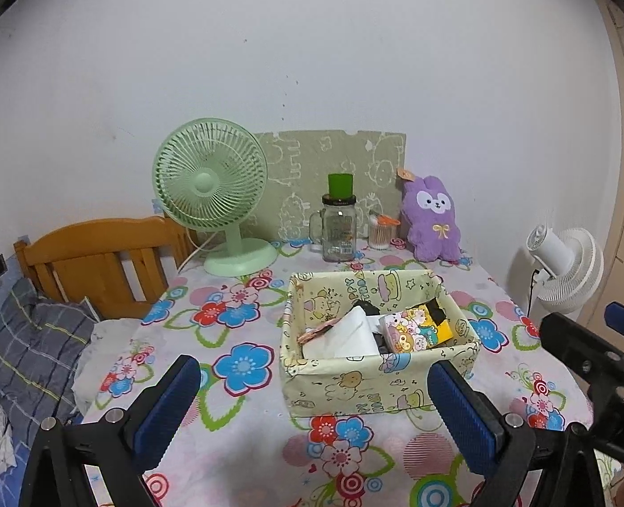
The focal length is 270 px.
Range to the spot at pixel x=275, y=387? [centimeters] A rough figure will do.
=> Roughly 30 cm.
Tell me the distance from the viewpoint to the spot at pixel x=174, y=100. [centimeters] A rough figure will do.
=> About 56 cm.
in the picture how much farther away the spot at pixel x=126, y=275 is than the spot at pixel x=116, y=331
[centimeters] A rough figure will do.
=> Close to 23 cm.
Looking at this photo, is the spot at pixel x=200, y=409 or the spot at pixel x=528, y=166 farther from where the picture was taken?
=> It's the spot at pixel x=528, y=166.
What's the range from the camera to the spot at pixel x=225, y=278? [centimeters] A rough figure will do.
=> About 56 cm from the camera.
